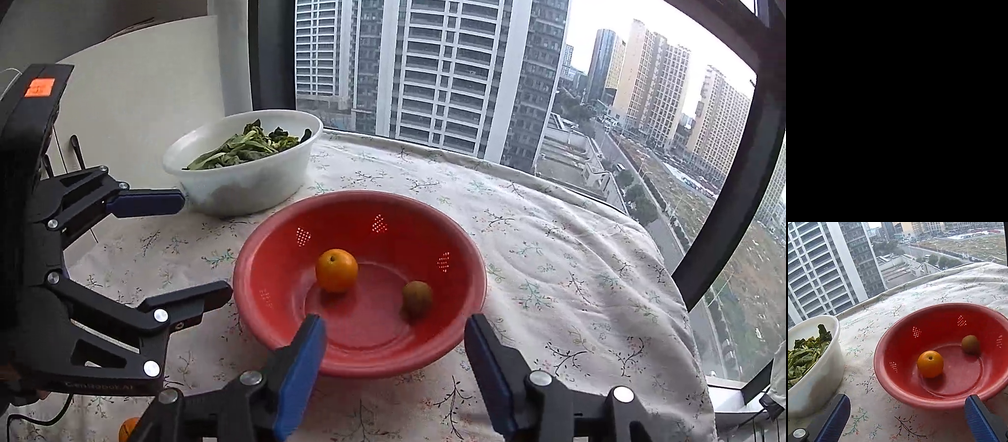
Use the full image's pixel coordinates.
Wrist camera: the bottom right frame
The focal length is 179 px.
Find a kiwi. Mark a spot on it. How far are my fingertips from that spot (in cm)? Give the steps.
Where the fingertips would meet: at (906, 397), depth: about 13.1 cm
Kiwi: at (970, 344), depth: about 29.8 cm
Forward = object depth - fingertip depth = 29.8 - 13.1 = 16.7 cm
Right of the fingertips: about 11.2 cm
Down from the fingertips: about -4.6 cm
Straight-line distance = sqrt(forward^2 + right^2 + down^2) = sqrt(16.7^2 + 11.2^2 + (-4.6)^2) = 20.6 cm
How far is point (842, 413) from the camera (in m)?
0.102
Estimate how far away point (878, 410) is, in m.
0.274
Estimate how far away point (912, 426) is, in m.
0.243
